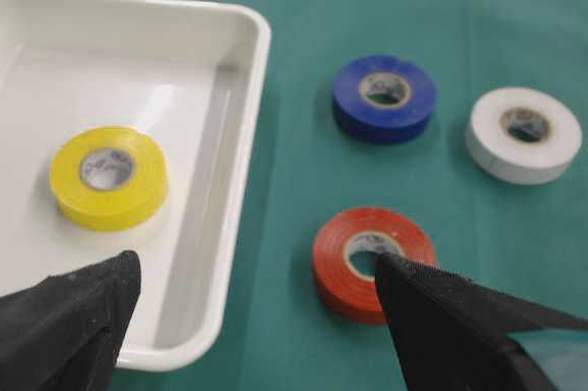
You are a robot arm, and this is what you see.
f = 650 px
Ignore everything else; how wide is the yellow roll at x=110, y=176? Roughly 3in.
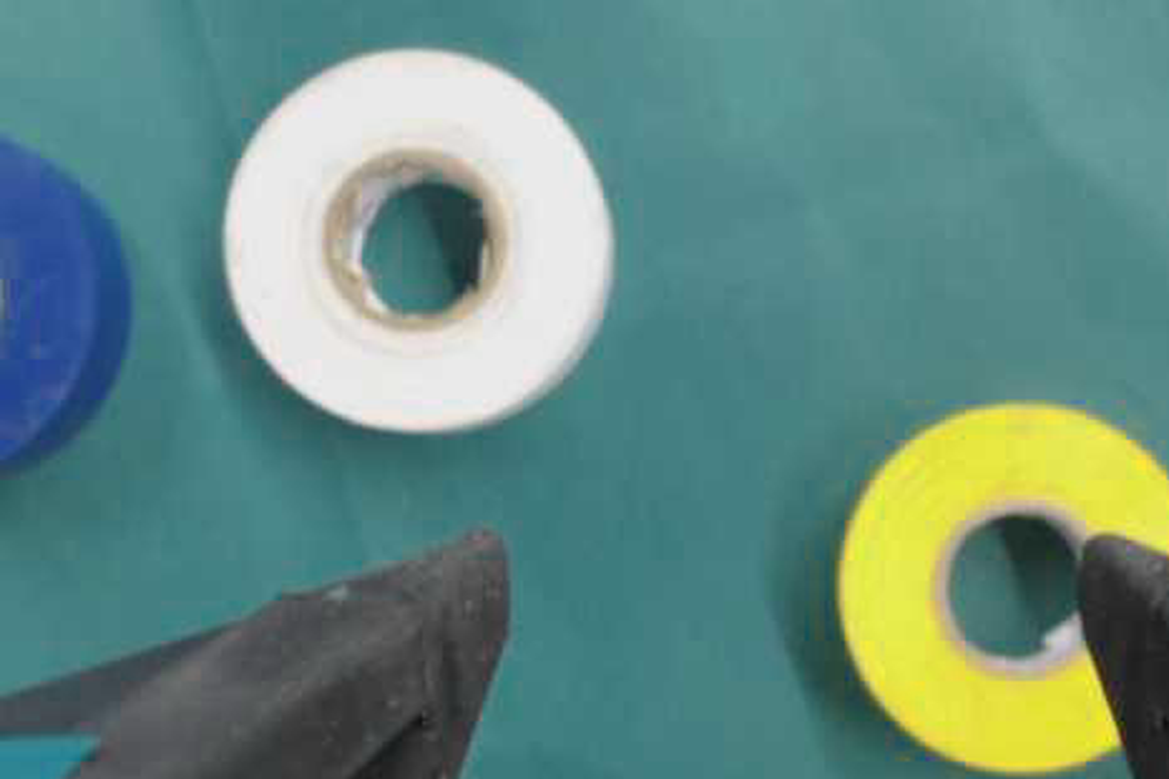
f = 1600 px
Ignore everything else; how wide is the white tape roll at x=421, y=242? Roughly 3in.
